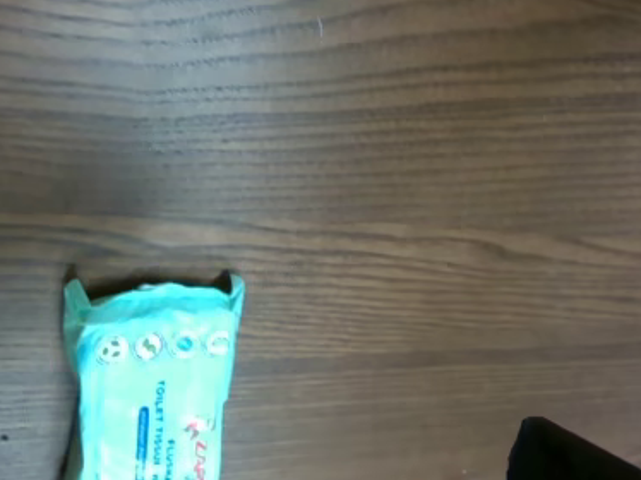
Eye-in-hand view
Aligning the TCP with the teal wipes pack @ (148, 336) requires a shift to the left.
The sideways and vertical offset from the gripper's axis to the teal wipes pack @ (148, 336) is 3.9 cm to the left and 6.5 cm down.
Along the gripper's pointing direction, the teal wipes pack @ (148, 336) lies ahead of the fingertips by 12.0 cm.
